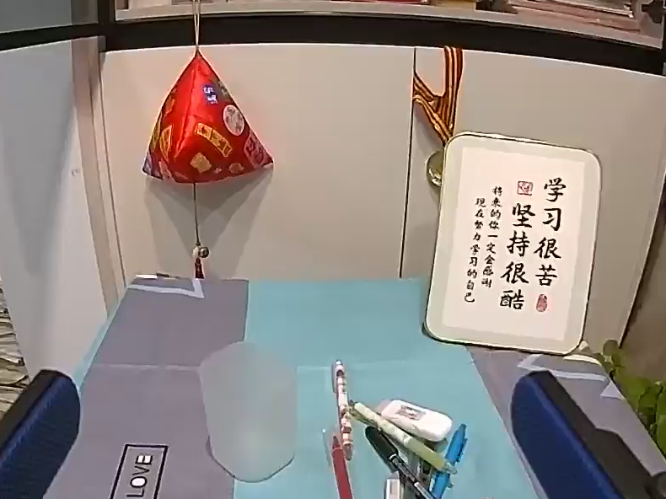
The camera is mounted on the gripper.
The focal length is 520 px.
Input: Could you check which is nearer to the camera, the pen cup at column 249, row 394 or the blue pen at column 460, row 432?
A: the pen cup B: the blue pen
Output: A
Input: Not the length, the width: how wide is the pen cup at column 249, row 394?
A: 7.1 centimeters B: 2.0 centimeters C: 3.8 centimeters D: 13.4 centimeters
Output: A
